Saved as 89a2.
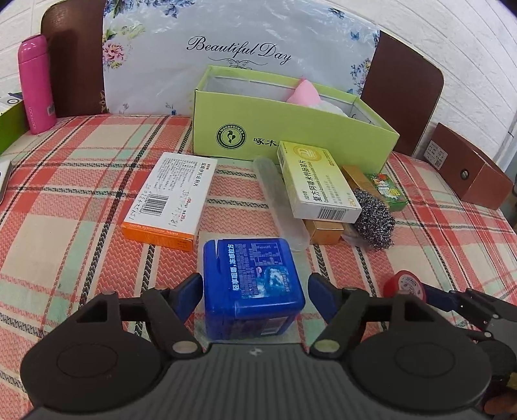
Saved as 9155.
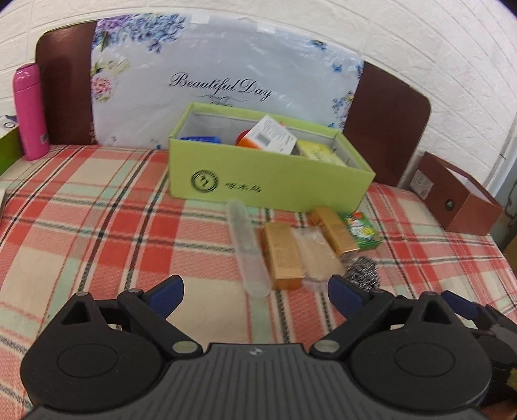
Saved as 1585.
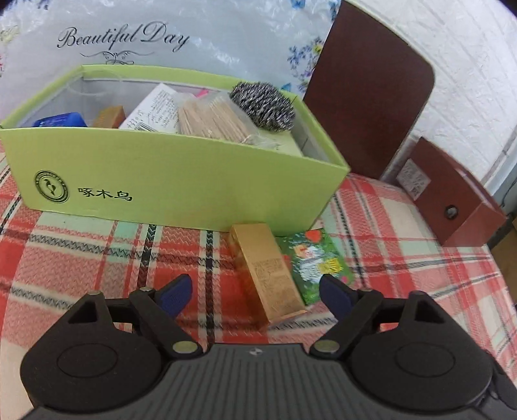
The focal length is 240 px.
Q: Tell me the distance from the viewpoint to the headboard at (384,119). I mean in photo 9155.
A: Roughly 417 millimetres.
